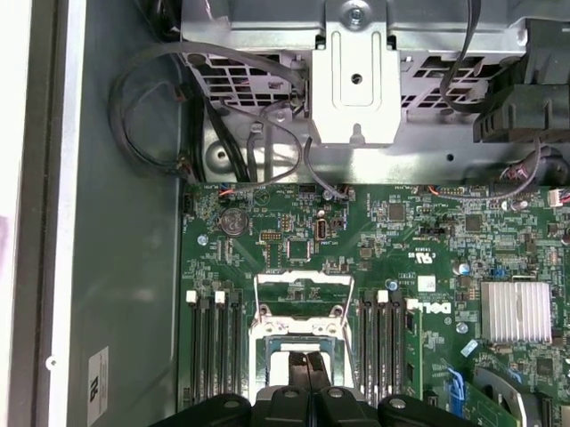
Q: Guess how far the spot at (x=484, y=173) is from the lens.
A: The camera is 28.2 cm from the spot at (x=484, y=173).
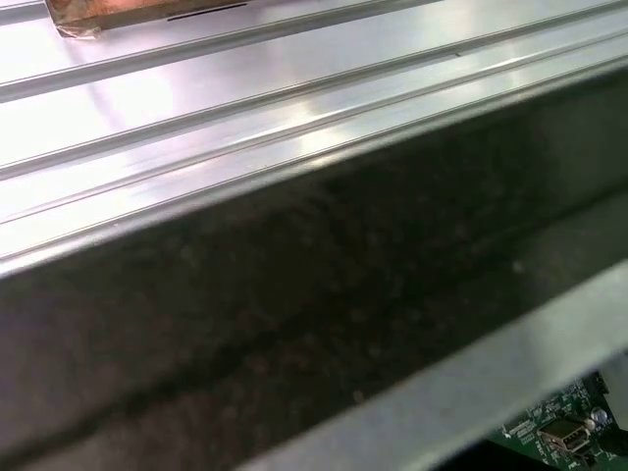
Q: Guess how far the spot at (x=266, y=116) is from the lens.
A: The camera is 20.8 cm from the spot at (x=266, y=116).
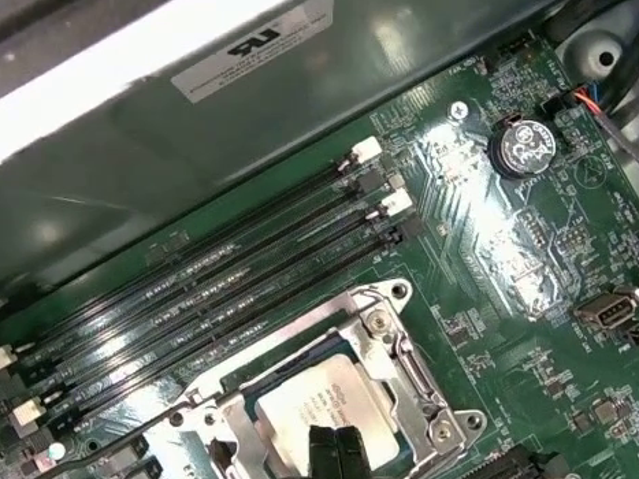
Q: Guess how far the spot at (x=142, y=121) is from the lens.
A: The camera is 9.5 cm from the spot at (x=142, y=121).
